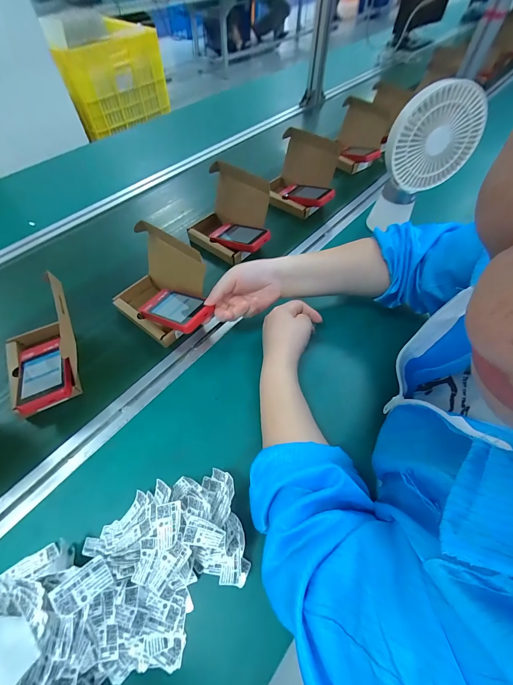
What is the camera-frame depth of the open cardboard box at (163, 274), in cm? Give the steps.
Opposite edges: (182, 241), (136, 325)
Physical size across the line of sight ≈ 15.5 cm
Size in pixels = sqrt((182 - 136)^2 + (325 - 241)^2) = 96 px
Focal length ≈ 300 px
Distance from the camera = focal length * physical size / size in pixels = 300 * 15.5 / 96 = 48.4 cm
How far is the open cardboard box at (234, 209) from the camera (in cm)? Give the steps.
Opposite edges: (250, 173), (218, 259)
Physical size across the line of sight ≈ 17.7 cm
Size in pixels = sqrt((250 - 218)^2 + (259 - 173)^2) = 92 px
Distance from the camera = focal length * physical size / size in pixels = 300 * 17.7 / 92 = 57.7 cm
